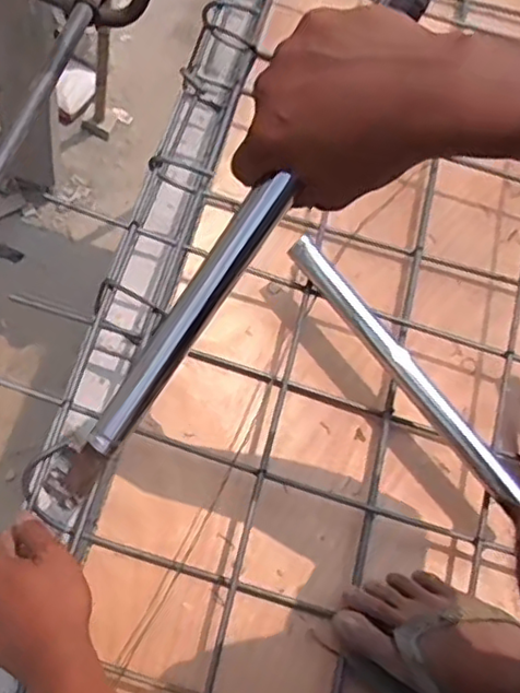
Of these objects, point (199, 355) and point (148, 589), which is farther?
point (199, 355)

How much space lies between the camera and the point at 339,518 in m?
0.65

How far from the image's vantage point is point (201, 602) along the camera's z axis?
598 millimetres

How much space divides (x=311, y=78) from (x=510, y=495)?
17.15 inches

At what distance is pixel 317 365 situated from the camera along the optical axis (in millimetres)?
721

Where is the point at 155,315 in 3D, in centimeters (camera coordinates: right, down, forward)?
(-10.4, -2.8, 65.4)

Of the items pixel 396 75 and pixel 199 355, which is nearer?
pixel 396 75

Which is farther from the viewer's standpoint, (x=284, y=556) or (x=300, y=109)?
(x=284, y=556)

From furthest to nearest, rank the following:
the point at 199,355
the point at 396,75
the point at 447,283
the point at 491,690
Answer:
the point at 447,283 > the point at 199,355 > the point at 491,690 > the point at 396,75

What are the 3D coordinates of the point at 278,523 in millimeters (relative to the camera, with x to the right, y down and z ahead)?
(15, 173, 657)

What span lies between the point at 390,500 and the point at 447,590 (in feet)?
0.34

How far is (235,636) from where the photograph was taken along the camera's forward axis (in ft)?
1.93

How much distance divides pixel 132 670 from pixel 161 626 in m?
0.04

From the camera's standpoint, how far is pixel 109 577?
58.4cm

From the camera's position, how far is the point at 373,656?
1.885 ft

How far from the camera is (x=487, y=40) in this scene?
352mm

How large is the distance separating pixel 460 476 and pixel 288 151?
1.422 ft

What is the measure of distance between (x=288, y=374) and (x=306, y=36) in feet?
1.26

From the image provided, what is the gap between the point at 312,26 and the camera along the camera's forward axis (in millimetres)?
377

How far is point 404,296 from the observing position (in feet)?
2.62

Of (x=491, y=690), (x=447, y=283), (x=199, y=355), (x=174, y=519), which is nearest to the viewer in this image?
(x=491, y=690)

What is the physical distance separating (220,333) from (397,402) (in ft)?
0.63

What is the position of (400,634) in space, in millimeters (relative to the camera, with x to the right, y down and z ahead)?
(115, 245, 580)
